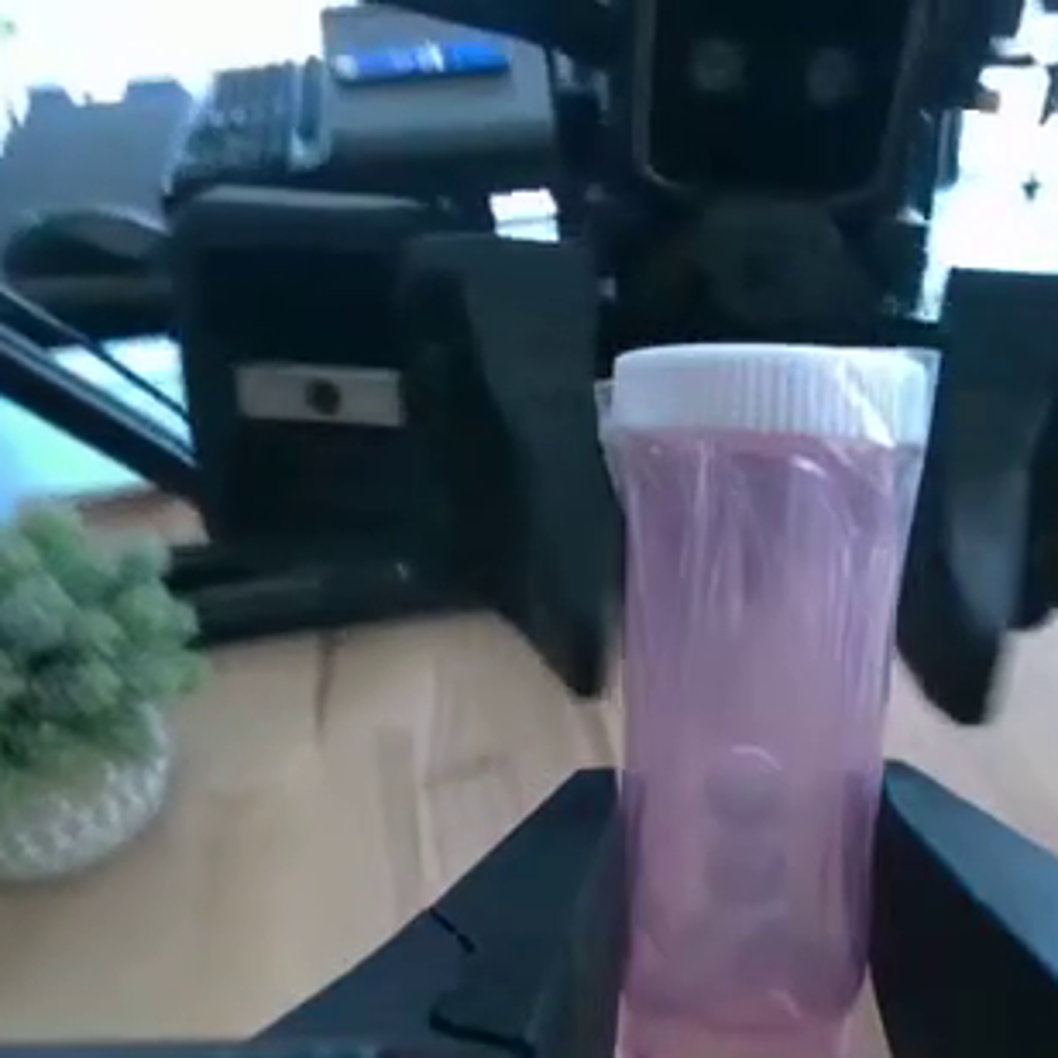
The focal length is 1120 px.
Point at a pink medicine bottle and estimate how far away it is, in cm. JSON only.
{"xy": [750, 743], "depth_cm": 9.3}
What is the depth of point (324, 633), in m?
0.572
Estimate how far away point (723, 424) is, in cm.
8.9
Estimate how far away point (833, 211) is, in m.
0.190
